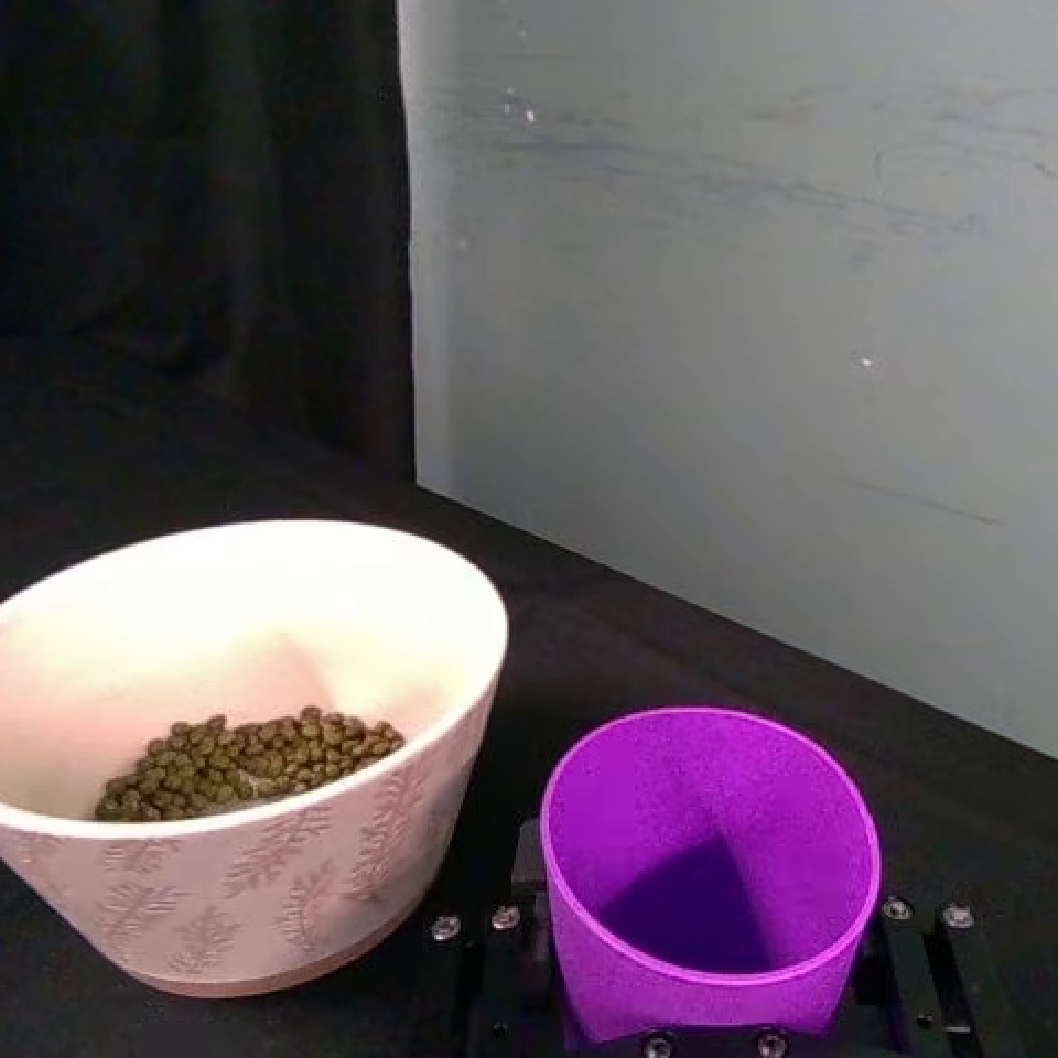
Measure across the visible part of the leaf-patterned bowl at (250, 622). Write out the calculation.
Actual size ≈ 13.3 cm
Opposite edges: (218, 527), (218, 995)
Apparent size = 995 - 527 = 468 px
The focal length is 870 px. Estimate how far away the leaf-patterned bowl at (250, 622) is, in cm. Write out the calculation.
Depth = focal length × actual size / apparent size = 870 × 13.3 / 468 = 24.7 cm
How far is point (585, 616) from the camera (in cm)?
38.0
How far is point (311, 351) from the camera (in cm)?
81.8
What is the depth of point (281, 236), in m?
0.78
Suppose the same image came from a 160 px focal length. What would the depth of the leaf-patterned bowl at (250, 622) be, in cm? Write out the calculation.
Depth = focal length × actual size / apparent size = 160 × 13.3 / 468 = 4.5 cm
